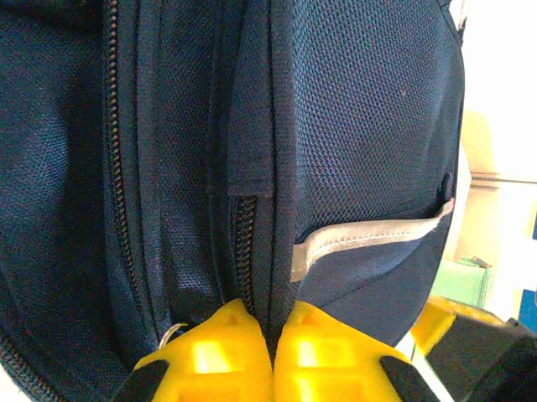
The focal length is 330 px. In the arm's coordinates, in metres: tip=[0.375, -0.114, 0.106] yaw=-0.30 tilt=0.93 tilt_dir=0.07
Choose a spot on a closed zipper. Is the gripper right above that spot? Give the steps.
Closed zipper: at (244, 243)
Going straight down, the gripper lands at: (219, 300)
Gap right in the image ≈ -0.009 m, after correcting for the viewing angle (in raw pixels, the point is right of the landing spot)
Gap up in the image ≈ 0.025 m
Image right, in the arm's axes = (cos(yaw), sin(yaw)) = (cos(-0.30), sin(-0.30)) = (0.955, -0.296)
Image up, in the arm's axes = (-sin(yaw), cos(yaw)) = (0.296, 0.955)
Move = gap right * image right + gap up * image up = -0.009 * (0.955, -0.296) + 0.025 * (0.296, 0.955) = (-0.001, 0.027) m
Goal = tip + move = (0.375, -0.114) + (-0.001, 0.027) = (0.374, -0.087) m
Distance to move = sqrt((-0.001)^2 + 0.027^2) = 0.027 m
Lined up (within 0.02 m)? 0.027 >= 0.02, so no
